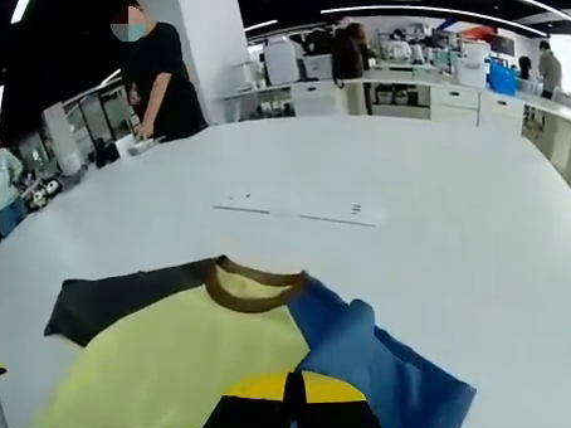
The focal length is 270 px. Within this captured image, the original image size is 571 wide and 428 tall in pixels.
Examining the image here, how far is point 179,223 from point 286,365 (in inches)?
13.75

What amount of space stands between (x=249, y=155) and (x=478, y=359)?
0.641 meters

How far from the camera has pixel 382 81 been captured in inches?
73.54

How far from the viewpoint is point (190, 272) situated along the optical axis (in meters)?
0.338

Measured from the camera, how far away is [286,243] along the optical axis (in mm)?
356

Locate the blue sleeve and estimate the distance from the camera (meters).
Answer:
(381, 366), 0.157 meters

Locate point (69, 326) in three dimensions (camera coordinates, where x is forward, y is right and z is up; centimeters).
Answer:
(27.4, -32.7, -15.6)

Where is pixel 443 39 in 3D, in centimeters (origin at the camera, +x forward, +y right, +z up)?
(365.0, 296.5, 349.2)

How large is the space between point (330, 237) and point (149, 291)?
0.854 feet

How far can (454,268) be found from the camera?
0.259 m

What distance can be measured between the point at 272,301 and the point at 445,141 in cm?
58.6

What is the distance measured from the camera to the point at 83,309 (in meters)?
0.303

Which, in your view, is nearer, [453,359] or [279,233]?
[453,359]

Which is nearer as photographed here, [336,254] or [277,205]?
[336,254]

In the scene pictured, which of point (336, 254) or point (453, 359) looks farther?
point (336, 254)

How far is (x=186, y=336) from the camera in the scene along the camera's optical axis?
0.236 m

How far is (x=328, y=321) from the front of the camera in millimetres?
235

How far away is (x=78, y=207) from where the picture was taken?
749 mm
